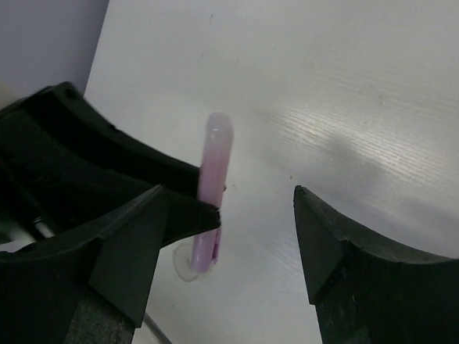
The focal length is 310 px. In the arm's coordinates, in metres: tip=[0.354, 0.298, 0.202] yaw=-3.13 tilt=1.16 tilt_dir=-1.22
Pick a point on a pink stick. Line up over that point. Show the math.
Pink stick: at (216, 148)
Spot straight below the gripper: (352, 200)
Offset right in the picture ~ -0.012 m
Offset up in the picture ~ 0.023 m
Picture right, in the arm's axes = (cos(yaw), sin(yaw)) = (cos(-3.13), sin(-3.13)) = (-1.000, -0.012)
Picture up, in the arm's axes = (-sin(yaw), cos(yaw)) = (0.012, -1.000)
Move = offset right * picture right + offset up * picture up = -0.012 * (-1.000, -0.012) + 0.023 * (0.012, -1.000) = (0.012, -0.023) m
Target = tip + move = (0.354, 0.298) + (0.012, -0.023) = (0.366, 0.275) m
Distance to move = sqrt(0.012**2 + (-0.023)**2) = 0.026 m
Lined up to begin with (within 0.02 m)? 0.026 >= 0.02, so no
